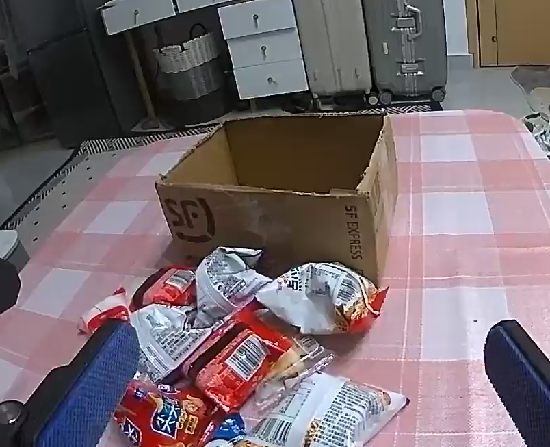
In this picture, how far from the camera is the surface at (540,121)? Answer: The depth is 1.204 m.
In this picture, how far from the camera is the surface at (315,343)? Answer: The depth is 0.311 m.
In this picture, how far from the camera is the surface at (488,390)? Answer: The depth is 0.253 m.
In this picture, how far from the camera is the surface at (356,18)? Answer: The depth is 1.691 m.
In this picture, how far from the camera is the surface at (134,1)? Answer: The depth is 1.800 m.
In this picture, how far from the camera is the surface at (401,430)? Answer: The depth is 0.248 m.
